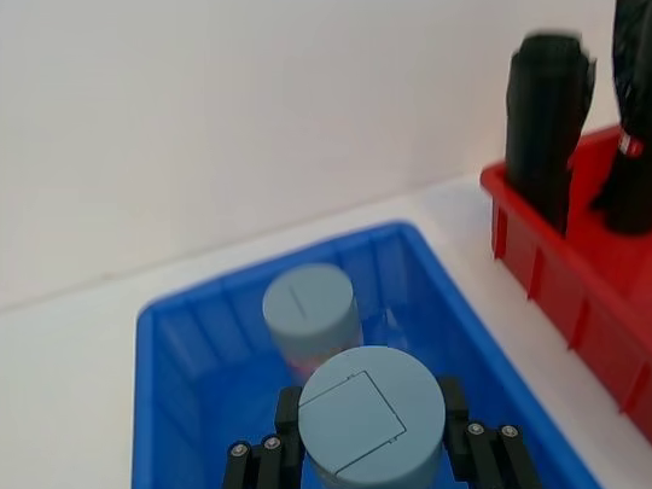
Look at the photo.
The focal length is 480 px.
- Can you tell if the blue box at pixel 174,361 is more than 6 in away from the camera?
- Yes
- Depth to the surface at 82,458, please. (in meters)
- 0.301 m
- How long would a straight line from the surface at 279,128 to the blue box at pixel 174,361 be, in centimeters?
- 19.3 cm
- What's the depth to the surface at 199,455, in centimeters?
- 26.6 cm
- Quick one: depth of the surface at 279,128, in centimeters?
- 37.8 cm
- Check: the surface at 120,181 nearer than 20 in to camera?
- Yes
